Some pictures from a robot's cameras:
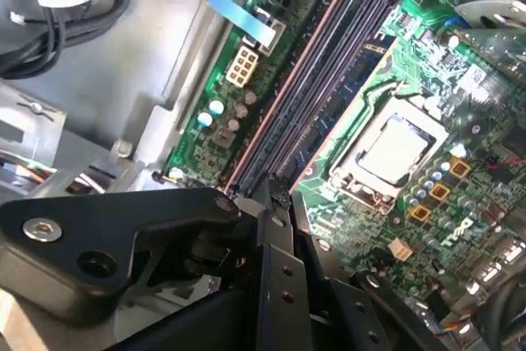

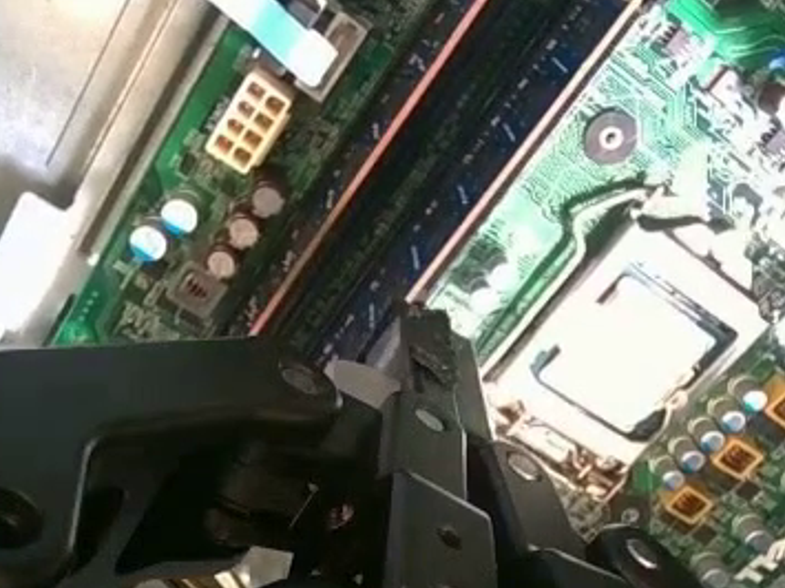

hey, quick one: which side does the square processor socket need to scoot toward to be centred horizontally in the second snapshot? left
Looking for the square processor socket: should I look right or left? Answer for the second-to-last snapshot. right
